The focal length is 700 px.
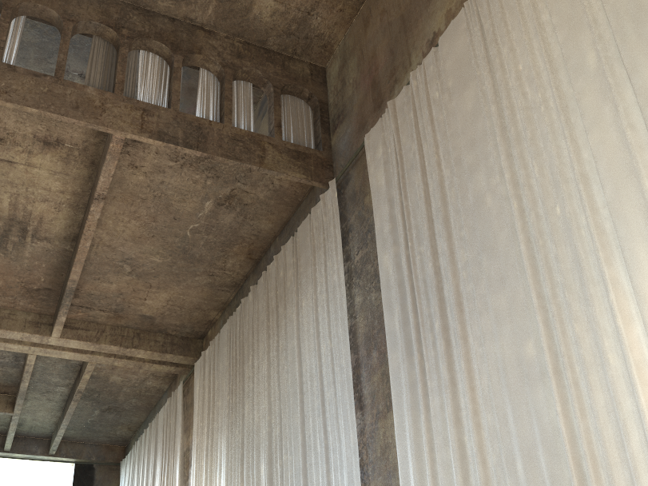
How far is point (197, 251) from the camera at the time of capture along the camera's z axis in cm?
1415

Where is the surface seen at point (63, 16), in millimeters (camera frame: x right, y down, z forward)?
(-4046, -3496, 11117)

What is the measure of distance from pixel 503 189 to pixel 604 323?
2.05 m

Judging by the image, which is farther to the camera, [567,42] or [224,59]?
[224,59]

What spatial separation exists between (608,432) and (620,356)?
600mm

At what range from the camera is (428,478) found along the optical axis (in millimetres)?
7274

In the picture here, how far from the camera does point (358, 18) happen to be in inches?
487

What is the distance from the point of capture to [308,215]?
480 inches

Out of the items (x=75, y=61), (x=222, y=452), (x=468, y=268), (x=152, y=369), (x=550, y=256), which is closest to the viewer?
(x=550, y=256)

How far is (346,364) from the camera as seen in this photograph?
9.72 metres

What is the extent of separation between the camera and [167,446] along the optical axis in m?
17.9

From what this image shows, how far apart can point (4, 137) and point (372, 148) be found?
585cm

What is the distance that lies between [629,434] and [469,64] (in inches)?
189

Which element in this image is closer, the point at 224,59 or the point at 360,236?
the point at 360,236

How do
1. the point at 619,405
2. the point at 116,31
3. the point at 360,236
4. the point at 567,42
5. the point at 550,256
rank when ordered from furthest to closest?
the point at 116,31 > the point at 360,236 > the point at 567,42 > the point at 550,256 > the point at 619,405

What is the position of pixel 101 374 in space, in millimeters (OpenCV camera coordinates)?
(-6135, 3616, 18890)

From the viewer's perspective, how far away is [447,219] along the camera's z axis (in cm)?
819

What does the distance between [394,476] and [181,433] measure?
9.96m

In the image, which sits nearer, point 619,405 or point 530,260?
point 619,405

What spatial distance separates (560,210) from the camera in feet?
21.5

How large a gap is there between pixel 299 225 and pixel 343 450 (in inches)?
191

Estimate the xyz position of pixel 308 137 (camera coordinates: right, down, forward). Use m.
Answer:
(-0.29, -1.84, 12.64)

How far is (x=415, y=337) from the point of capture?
26.8 feet
